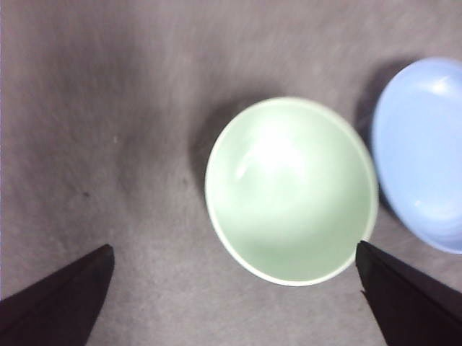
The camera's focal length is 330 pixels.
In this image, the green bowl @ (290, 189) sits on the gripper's right.
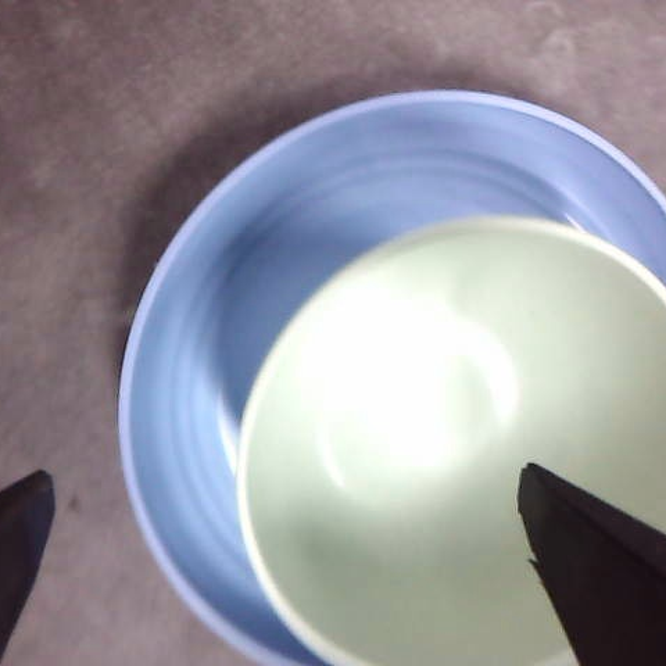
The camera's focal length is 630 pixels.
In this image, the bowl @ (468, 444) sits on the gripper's right.
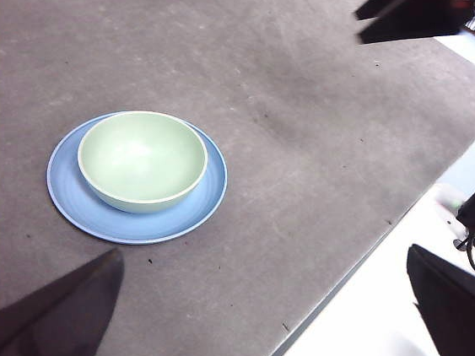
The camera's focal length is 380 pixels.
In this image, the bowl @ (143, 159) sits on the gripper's left.
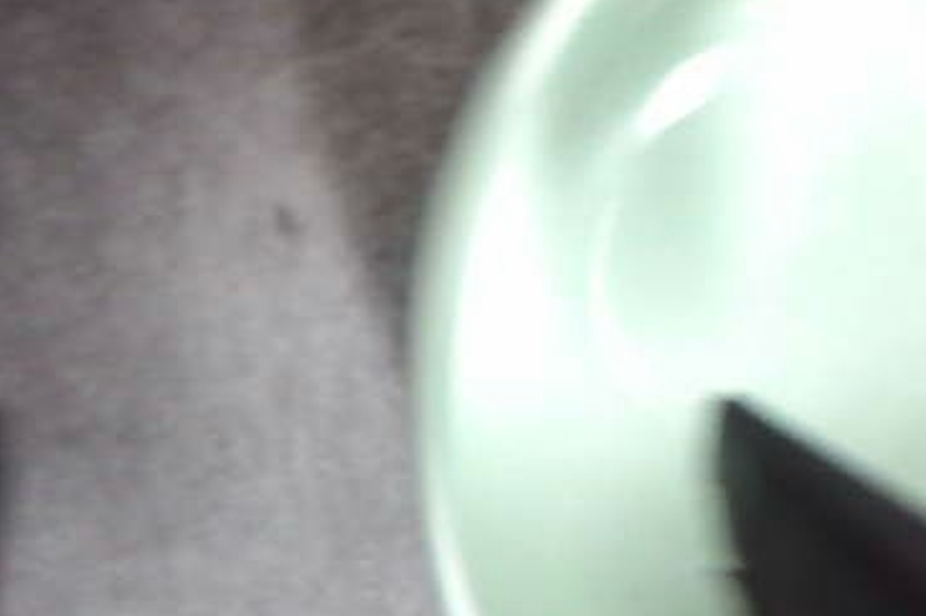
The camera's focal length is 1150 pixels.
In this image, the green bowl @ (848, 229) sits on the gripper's right.
